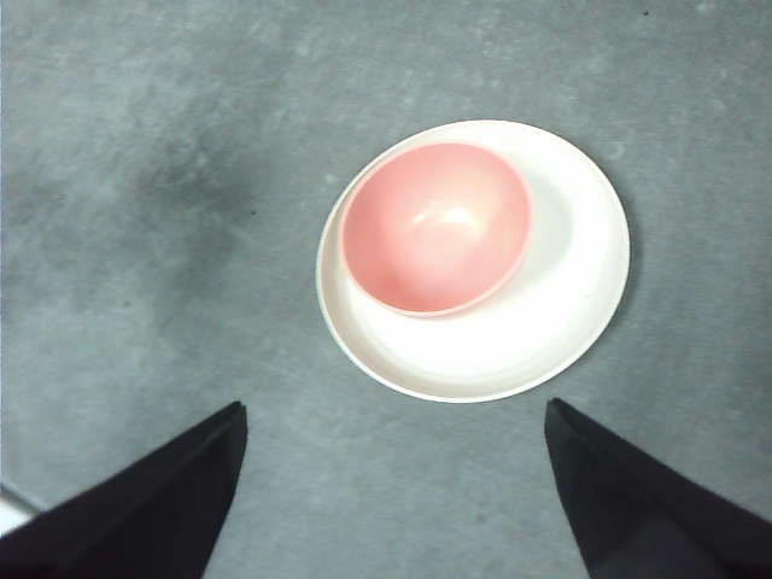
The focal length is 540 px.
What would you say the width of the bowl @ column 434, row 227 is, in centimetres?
12.1 centimetres or so.
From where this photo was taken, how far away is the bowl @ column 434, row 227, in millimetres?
Depth: 400 millimetres.
